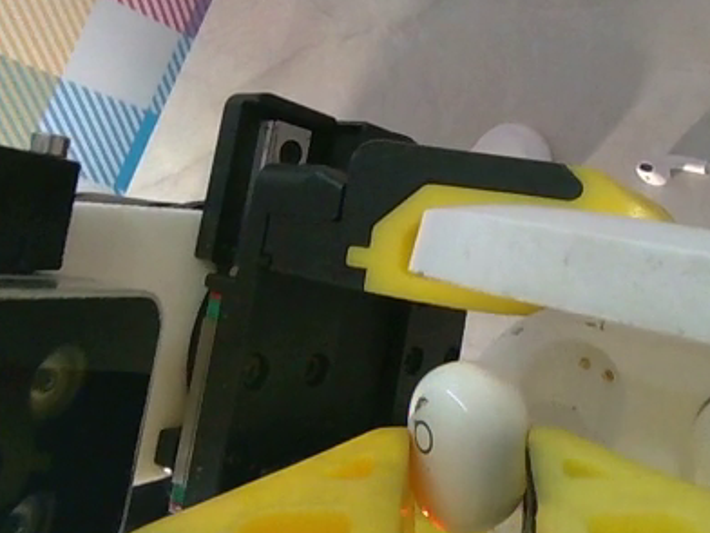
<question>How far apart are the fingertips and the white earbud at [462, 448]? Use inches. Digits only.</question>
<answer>0.5</answer>
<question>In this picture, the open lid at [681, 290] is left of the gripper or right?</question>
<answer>right</answer>
